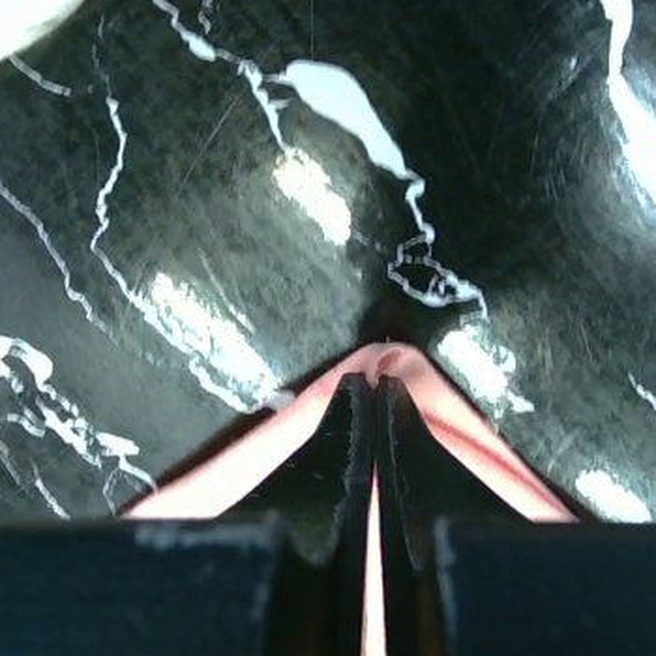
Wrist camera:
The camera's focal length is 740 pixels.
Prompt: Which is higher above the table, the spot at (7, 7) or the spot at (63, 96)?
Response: spot at (7, 7)

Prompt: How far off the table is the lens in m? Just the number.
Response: 0.117

